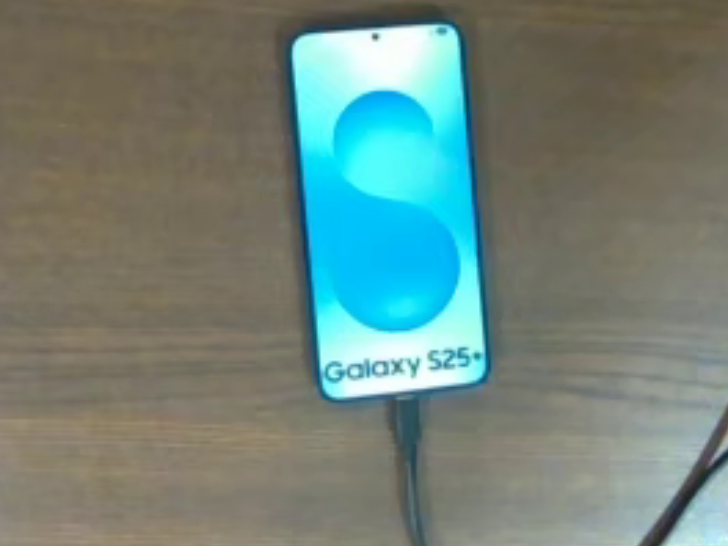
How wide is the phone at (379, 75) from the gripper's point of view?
74 millimetres.

